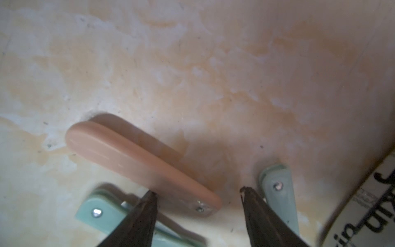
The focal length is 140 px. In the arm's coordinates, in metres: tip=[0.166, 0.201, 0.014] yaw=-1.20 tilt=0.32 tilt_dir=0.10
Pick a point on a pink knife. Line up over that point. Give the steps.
Pink knife: pixel (136, 158)
Spot straight below the gripper: (198, 200)
Gap right in the image ≈ -0.038 m
Gap up in the image ≈ 0.033 m
Image right, in the arm's axes = (cos(yaw), sin(yaw)) = (cos(-1.20), sin(-1.20)) = (0.362, -0.932)
Image up, in the arm's axes = (-sin(yaw), cos(yaw)) = (0.932, 0.362)
Move = gap right · image right + gap up · image up = -0.038 · (0.362, -0.932) + 0.033 · (0.932, 0.362) = (0.017, 0.047) m
Target = tip + move = (0.166, 0.201) + (0.017, 0.047) = (0.183, 0.248) m
Length of the move = √(0.017² + 0.047²) = 0.050 m
Lined up before the move (within 0.02 m)? 0.050 ≥ 0.02, so no
